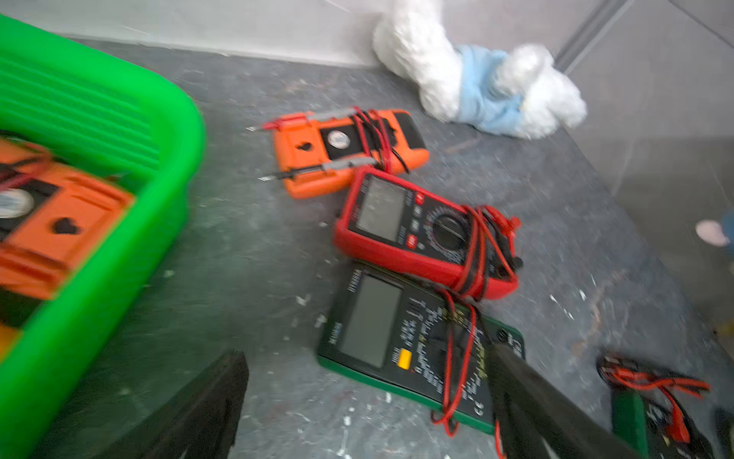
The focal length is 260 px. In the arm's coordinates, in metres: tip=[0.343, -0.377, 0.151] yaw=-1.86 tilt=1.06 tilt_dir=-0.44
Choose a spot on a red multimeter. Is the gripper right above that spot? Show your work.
Red multimeter: at (421, 235)
Going straight down, the gripper lands at: (324, 380)
Error right in the picture ≈ 0.071 m
Error up in the picture ≈ 0.102 m
Picture right, in the arm's axes = (cos(yaw), sin(yaw)) = (cos(-1.86), sin(-1.86)) = (-0.285, -0.958)
Picture up, in the arm's axes = (-sin(yaw), cos(yaw)) = (0.958, -0.285)
Move = error right · picture right + error up · picture up = 0.071 · (-0.285, -0.958) + 0.102 · (0.958, -0.285) = (0.077, -0.097) m
Goal = tip + move = (0.343, -0.377) + (0.077, -0.097) = (0.420, -0.474) m
Distance to move = √(0.077² + (-0.097)²) = 0.124 m
Lined up (within 0.02 m)? 0.124 ≥ 0.02, so no
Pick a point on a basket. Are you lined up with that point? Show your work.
Basket: at (119, 111)
Going straight down, the gripper lands at: (324, 380)
Error right in the picture ≈ -0.177 m
Error up in the picture ≈ 0.159 m
Picture right, in the arm's axes = (cos(yaw), sin(yaw)) = (cos(-1.86), sin(-1.86)) = (-0.285, -0.958)
Picture up, in the arm's axes = (-sin(yaw), cos(yaw)) = (0.958, -0.285)
Move = error right · picture right + error up · picture up = -0.177 · (-0.285, -0.958) + 0.159 · (0.958, -0.285) = (0.203, 0.124) m
Goal = tip + move = (0.343, -0.377) + (0.203, 0.124) = (0.546, -0.253) m
Distance to move = √(0.203² + 0.124²) = 0.238 m
Lined up (within 0.02 m)? 0.238 ≥ 0.02, so no
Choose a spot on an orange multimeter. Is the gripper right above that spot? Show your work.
Orange multimeter: at (346, 151)
Going straight down, the gripper lands at: (324, 380)
Error right in the picture ≈ 0.001 m
Error up in the picture ≈ 0.192 m
Picture right, in the arm's axes = (cos(yaw), sin(yaw)) = (cos(-1.86), sin(-1.86)) = (-0.285, -0.958)
Picture up, in the arm's axes = (-sin(yaw), cos(yaw)) = (0.958, -0.285)
Move = error right · picture right + error up · picture up = 0.001 · (-0.285, -0.958) + 0.192 · (0.958, -0.285) = (0.184, -0.056) m
Goal = tip + move = (0.343, -0.377) + (0.184, -0.056) = (0.527, -0.433) m
Distance to move = √(0.184² + (-0.056)²) = 0.192 m
Lined up (within 0.02 m)? 0.192 ≥ 0.02, so no
